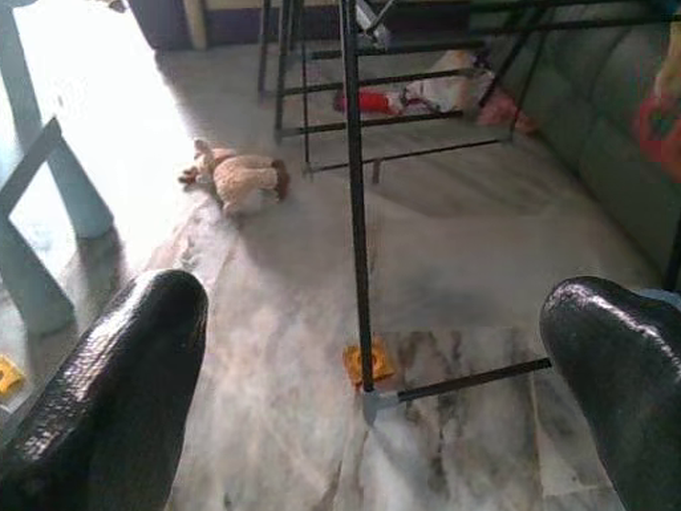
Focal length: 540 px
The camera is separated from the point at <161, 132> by 52.0 inches.
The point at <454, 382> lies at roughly 33.4 inches from the camera.
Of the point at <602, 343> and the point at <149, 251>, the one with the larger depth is the point at <149, 251>.
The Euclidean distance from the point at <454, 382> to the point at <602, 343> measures 31.4 inches.
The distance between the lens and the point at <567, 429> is 33.4 inches.
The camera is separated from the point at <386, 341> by 37.1 inches.
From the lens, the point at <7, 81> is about 34.3 inches away.
